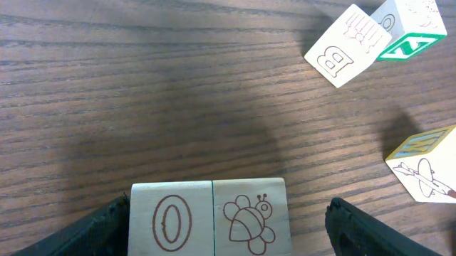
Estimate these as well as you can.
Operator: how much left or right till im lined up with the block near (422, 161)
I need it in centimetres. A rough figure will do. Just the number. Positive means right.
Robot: 10
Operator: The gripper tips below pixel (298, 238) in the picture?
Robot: no
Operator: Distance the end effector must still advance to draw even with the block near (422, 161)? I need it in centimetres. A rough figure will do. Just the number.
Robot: 3
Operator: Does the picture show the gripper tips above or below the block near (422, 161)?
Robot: below
